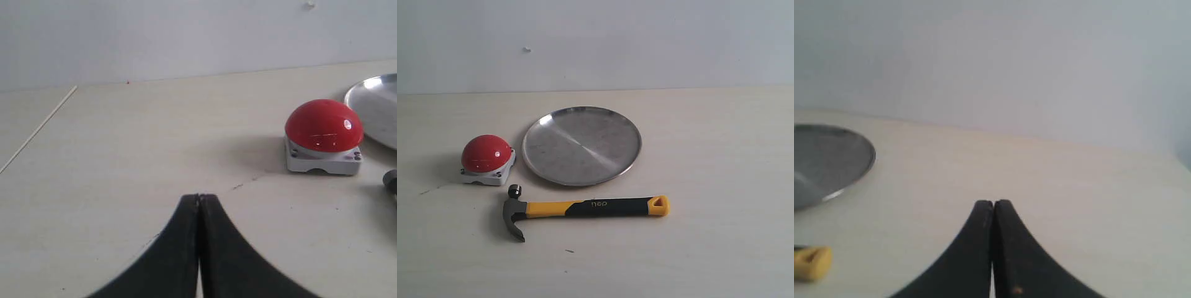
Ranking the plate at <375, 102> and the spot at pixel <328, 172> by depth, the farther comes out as the plate at <375, 102>.
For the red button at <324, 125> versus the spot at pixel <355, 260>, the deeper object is the red button at <324, 125>.
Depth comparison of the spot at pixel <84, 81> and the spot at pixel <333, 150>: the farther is the spot at pixel <84, 81>.
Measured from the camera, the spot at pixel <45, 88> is 28.4 inches away.
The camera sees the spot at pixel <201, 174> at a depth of 15.9 inches.
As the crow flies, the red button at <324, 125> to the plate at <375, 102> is 7.8 inches.
